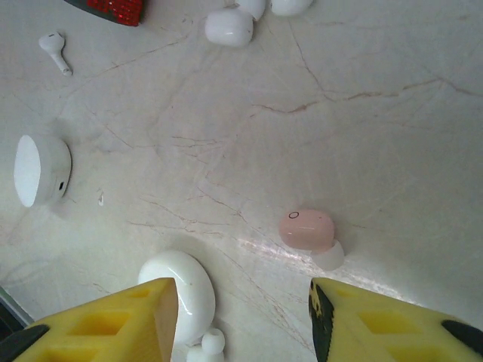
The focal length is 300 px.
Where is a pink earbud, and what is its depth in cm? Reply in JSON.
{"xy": [306, 229], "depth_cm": 11.4}
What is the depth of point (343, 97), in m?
0.109
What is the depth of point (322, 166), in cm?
11.7
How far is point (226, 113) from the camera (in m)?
0.139
